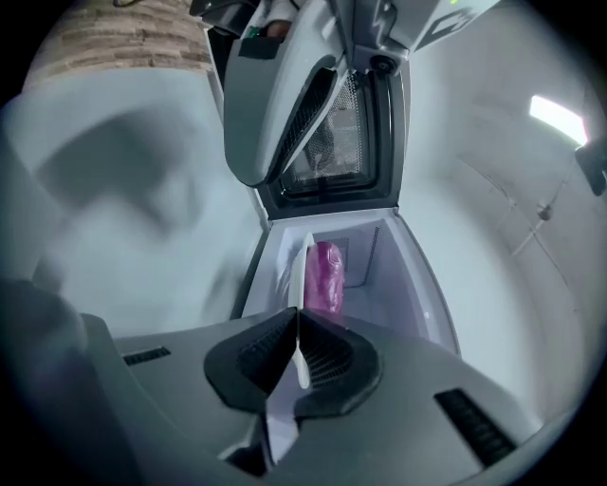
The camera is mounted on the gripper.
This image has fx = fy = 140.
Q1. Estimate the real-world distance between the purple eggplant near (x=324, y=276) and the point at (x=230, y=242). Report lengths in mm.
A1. approx. 134mm

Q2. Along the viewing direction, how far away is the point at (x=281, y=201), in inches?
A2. approx. 9.7in

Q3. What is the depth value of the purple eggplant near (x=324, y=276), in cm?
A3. approx. 14.4cm

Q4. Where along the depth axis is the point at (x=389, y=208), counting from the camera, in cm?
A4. approx. 22.2cm

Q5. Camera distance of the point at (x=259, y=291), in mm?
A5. approx. 179mm

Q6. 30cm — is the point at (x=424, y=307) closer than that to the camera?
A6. yes

